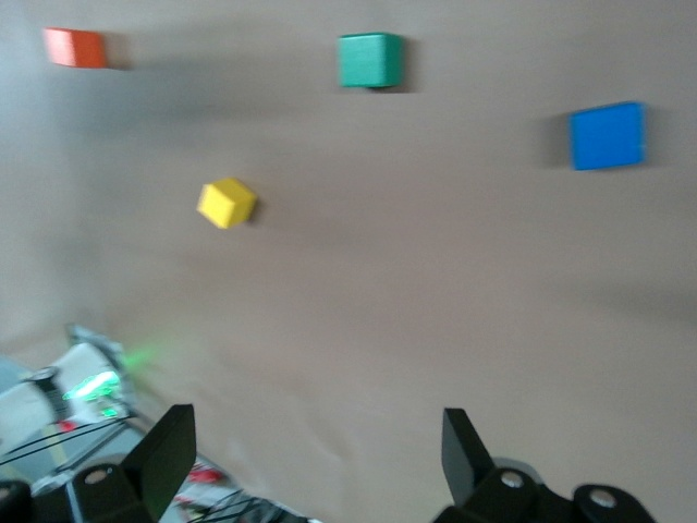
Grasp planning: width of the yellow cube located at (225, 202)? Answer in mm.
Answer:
Looks like 75 mm.
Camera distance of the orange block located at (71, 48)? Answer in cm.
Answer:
The orange block located at (71, 48) sits about 61.7 cm away.
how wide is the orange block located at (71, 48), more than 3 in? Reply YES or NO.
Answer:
NO
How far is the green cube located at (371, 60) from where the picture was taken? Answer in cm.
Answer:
Close to 41.7 cm.
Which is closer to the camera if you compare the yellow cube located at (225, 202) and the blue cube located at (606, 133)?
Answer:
Closer: the blue cube
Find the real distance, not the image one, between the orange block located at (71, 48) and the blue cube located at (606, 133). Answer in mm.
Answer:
~713 mm
